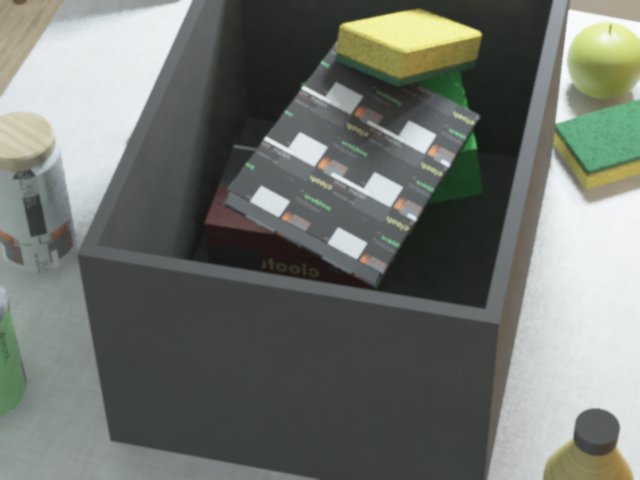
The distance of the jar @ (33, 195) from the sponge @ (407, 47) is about 0.34 metres.
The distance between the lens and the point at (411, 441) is 1.25 metres.
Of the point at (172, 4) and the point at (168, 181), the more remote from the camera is the point at (172, 4).
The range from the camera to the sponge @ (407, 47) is 1.32 metres.
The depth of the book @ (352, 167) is 1.30 metres.
